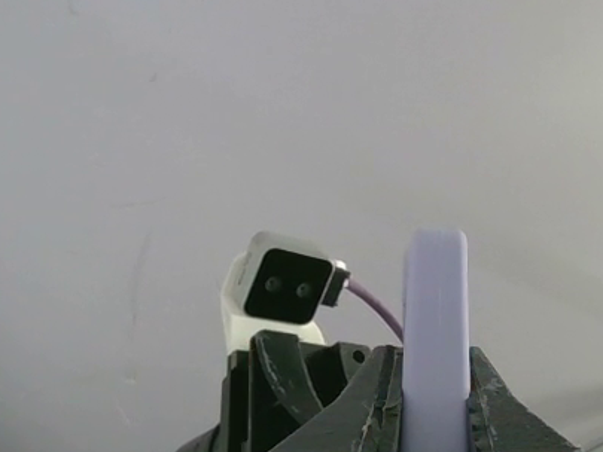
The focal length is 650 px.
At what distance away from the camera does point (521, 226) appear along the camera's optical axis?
0.83 meters

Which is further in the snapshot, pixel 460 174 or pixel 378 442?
pixel 460 174

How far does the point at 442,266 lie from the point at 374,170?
0.69 metres

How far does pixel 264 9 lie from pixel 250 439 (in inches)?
22.82

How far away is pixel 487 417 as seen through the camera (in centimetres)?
9.1

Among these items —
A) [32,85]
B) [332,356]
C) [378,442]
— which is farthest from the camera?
[32,85]

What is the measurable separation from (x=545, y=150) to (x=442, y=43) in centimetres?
19.3

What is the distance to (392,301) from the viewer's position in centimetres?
82.4

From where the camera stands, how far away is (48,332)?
786 mm

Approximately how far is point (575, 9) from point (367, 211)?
38.0 cm

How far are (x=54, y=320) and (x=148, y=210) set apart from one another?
0.524ft

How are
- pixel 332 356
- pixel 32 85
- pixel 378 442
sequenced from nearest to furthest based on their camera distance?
1. pixel 378 442
2. pixel 332 356
3. pixel 32 85

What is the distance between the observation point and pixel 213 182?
2.590 ft

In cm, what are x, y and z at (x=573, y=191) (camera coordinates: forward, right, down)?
(83.1, 36.8, -5.0)

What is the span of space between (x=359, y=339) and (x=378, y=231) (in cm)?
13.9

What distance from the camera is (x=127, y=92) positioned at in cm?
77.1

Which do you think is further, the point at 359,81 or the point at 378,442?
the point at 359,81

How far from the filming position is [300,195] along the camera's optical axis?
800 millimetres

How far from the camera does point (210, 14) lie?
770mm

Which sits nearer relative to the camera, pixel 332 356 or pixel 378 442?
pixel 378 442

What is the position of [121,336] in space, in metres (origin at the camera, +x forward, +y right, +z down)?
(0.795, -0.202, 0.129)

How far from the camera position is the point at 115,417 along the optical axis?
80.3 centimetres

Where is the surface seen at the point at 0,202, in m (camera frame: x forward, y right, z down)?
(0.769, -0.311, -0.022)
